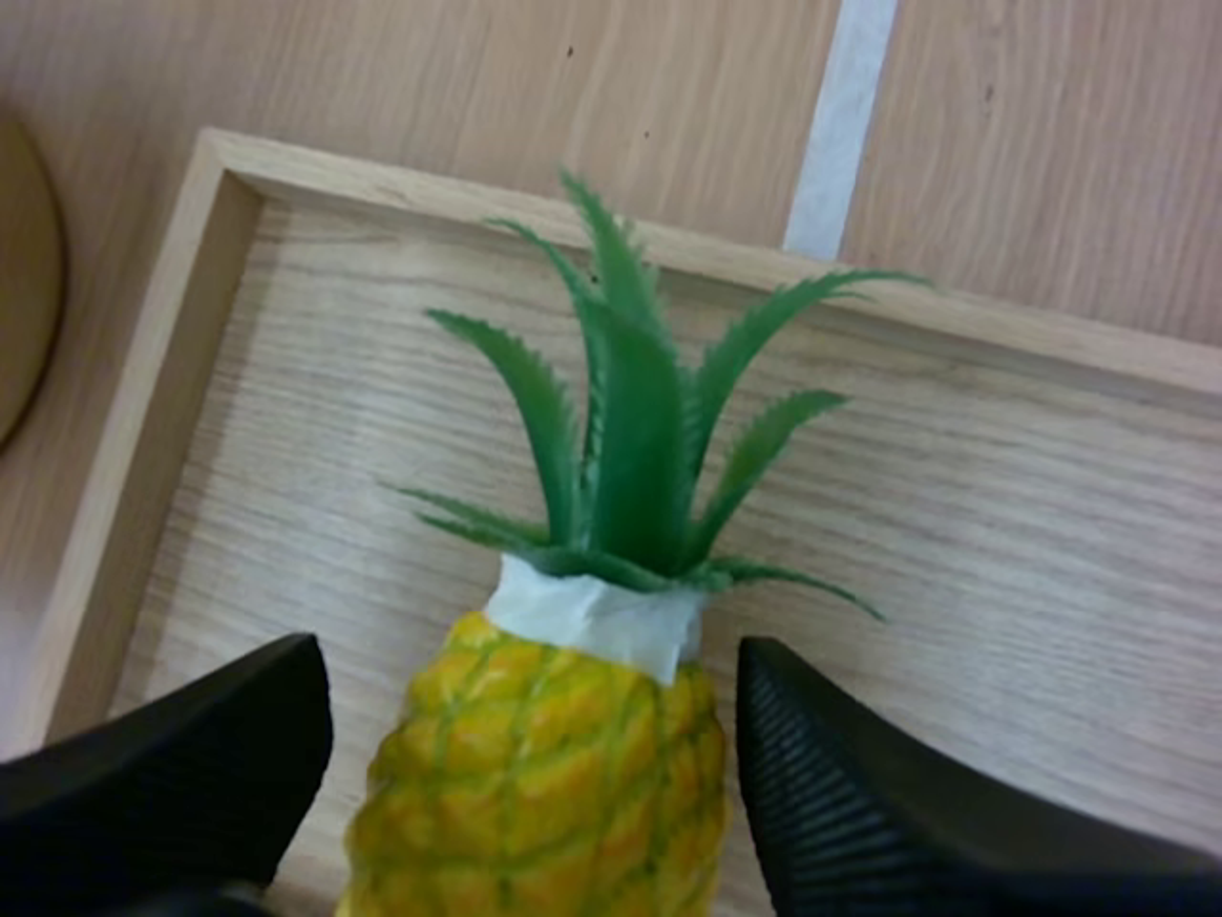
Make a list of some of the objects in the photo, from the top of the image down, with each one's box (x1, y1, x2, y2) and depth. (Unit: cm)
brown round object: [0, 111, 63, 443]; 16.8 cm
wooden tray: [6, 132, 1222, 913]; 14.0 cm

